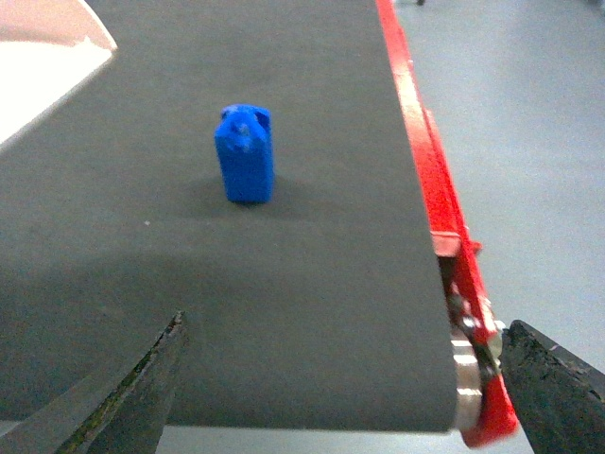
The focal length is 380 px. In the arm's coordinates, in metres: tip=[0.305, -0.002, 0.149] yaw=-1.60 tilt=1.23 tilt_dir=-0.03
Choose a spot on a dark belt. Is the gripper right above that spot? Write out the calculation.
Dark belt: at (285, 283)
Going straight down, the gripper lands: below the picture
Gap right in the picture ≈ -0.032 m
Gap up in the picture ≈ 0.142 m
Picture right, in the arm's axes = (cos(yaw), sin(yaw)) = (cos(-1.60), sin(-1.60)) = (-0.029, -1.000)
Picture up, in the arm's axes = (-sin(yaw), cos(yaw)) = (1.000, -0.029)
Move = gap right * picture right + gap up * picture up = -0.032 * (-0.029, -1.000) + 0.142 * (1.000, -0.029) = (0.143, 0.028) m
New position = tip + move = (0.305, -0.002) + (0.143, 0.028) = (0.448, 0.026) m
Distance to move = sqrt(0.143^2 + 0.028^2) = 0.146 m
Lined up (within 0.02 m)? 0.146 >= 0.02, so no
